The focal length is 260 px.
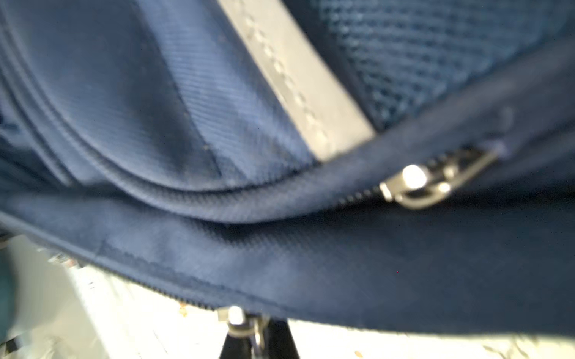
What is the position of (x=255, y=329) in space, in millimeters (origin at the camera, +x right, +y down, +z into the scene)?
(-10, 40, 75)

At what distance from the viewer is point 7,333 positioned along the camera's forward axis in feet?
1.756

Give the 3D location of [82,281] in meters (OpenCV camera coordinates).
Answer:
(-0.307, 0.143, 0.358)

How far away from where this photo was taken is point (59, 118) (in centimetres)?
6.7

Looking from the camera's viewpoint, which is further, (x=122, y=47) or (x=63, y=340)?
(x=63, y=340)

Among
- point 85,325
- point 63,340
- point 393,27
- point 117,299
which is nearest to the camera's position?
point 393,27

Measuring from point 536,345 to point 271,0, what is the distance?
0.178m

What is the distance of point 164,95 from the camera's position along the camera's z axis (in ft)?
0.204

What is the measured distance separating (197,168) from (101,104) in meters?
0.031

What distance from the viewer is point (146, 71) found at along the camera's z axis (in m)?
0.063

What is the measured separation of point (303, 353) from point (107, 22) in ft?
0.697

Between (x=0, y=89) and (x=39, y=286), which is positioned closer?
(x=0, y=89)

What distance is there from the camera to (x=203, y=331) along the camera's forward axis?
24.1 cm

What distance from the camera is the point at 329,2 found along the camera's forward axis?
0.051 metres

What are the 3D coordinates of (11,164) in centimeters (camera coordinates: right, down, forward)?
(-10.8, -0.6, 8.9)

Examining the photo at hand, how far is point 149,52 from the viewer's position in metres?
0.063

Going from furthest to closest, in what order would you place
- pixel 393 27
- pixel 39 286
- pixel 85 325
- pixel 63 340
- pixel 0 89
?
1. pixel 39 286
2. pixel 63 340
3. pixel 85 325
4. pixel 0 89
5. pixel 393 27

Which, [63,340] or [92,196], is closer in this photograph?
[92,196]

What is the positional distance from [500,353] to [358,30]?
0.165m

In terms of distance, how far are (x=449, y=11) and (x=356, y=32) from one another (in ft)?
0.053

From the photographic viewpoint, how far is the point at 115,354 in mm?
328

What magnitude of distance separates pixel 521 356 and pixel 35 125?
22.1cm

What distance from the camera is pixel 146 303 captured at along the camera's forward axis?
284 millimetres
